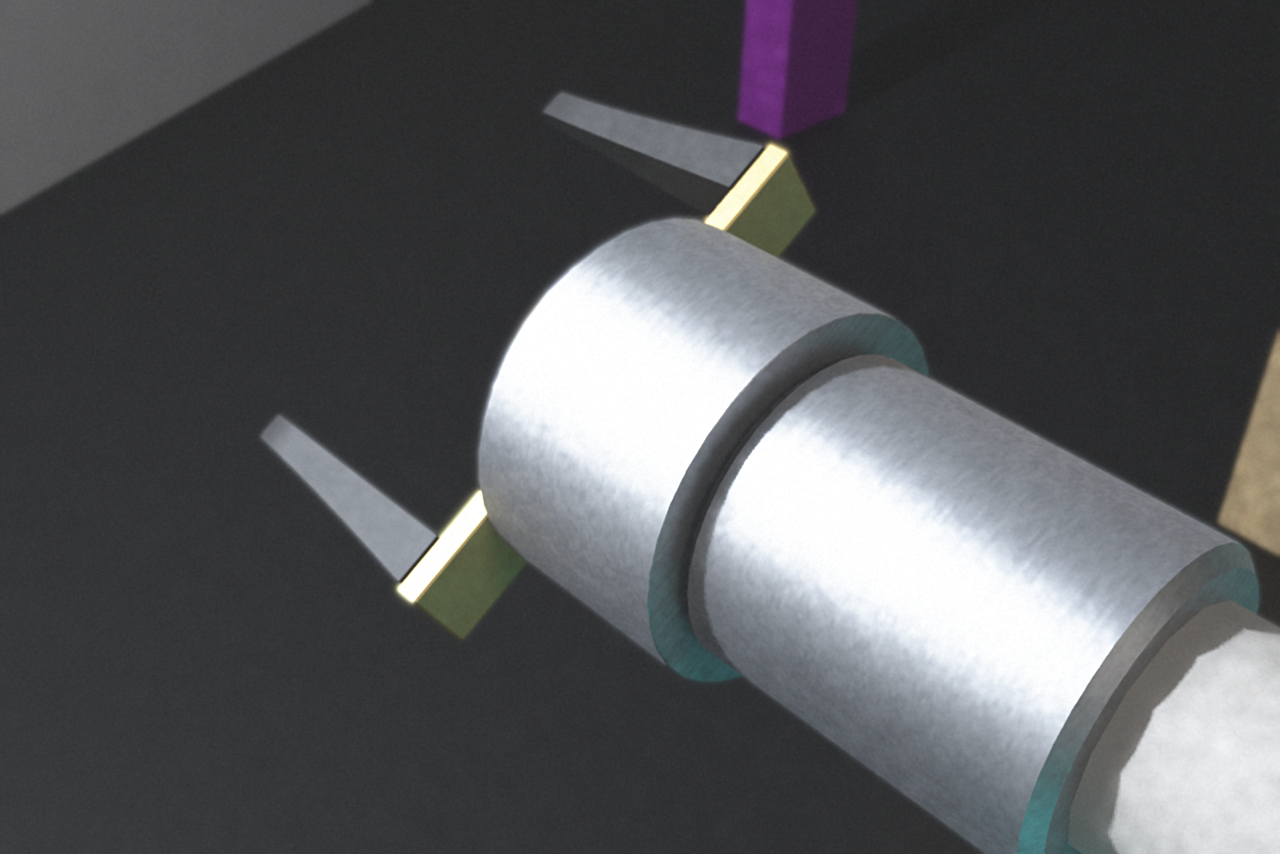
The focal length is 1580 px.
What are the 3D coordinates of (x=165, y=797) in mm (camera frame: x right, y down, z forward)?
(-401, 313, 1338)

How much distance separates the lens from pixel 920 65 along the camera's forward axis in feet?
8.631

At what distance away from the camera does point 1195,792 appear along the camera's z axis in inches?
9.28

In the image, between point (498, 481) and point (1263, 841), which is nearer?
point (1263, 841)

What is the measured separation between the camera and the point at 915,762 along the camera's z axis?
261 millimetres

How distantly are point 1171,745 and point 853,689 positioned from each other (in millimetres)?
52

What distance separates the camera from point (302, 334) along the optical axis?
6.294 feet

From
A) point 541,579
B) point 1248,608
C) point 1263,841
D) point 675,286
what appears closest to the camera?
point 1263,841

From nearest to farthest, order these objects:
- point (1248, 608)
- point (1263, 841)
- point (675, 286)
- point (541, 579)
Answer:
1. point (1263, 841)
2. point (1248, 608)
3. point (675, 286)
4. point (541, 579)

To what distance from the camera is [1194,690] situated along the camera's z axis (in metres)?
0.241

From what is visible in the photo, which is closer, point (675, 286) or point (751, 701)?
point (675, 286)

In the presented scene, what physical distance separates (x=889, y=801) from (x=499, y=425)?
1125mm

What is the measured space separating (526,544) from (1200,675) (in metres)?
0.132

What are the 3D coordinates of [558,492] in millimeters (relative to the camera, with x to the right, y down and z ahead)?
(-15, 12, 298)

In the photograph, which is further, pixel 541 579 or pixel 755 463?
pixel 541 579

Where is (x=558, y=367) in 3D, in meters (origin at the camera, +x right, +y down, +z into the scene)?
(-0.015, -0.011, 0.299)

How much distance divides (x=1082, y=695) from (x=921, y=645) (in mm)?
27

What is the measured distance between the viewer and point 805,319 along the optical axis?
0.289m

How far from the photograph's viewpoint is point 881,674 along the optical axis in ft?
0.853

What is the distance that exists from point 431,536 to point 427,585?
0.011 m

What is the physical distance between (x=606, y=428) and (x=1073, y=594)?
0.293 ft

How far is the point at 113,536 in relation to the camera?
1.607 metres

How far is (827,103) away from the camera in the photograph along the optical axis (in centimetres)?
242.5
